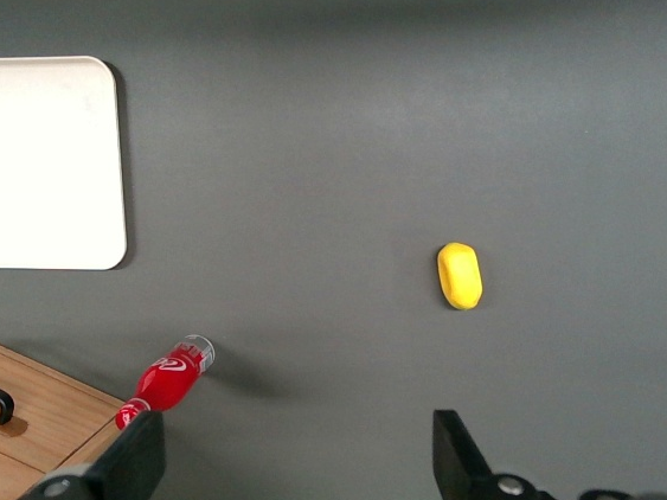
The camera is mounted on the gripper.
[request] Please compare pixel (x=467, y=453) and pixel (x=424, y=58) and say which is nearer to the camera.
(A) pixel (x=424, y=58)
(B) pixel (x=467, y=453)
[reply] B
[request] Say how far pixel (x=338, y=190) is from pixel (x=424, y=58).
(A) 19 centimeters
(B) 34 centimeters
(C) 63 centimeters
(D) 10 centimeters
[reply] A
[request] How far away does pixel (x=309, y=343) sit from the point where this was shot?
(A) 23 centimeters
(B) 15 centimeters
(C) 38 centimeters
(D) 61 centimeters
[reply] D
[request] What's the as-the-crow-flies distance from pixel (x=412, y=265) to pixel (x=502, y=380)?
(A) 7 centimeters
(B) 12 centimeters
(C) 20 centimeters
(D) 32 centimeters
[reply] C
